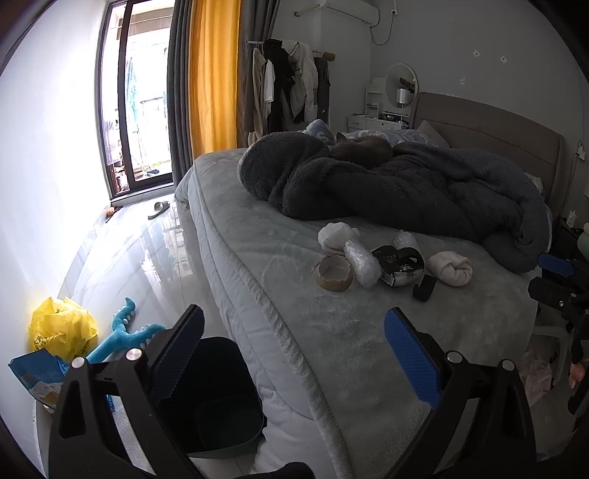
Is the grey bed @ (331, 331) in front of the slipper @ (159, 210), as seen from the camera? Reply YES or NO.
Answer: YES.
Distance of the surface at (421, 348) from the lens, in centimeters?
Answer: That's 7 cm.
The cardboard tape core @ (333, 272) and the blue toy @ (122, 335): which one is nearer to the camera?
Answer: I'd say the cardboard tape core.
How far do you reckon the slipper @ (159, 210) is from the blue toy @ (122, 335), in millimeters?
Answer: Best guess: 1191 mm.
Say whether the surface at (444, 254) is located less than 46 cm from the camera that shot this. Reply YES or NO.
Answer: YES.
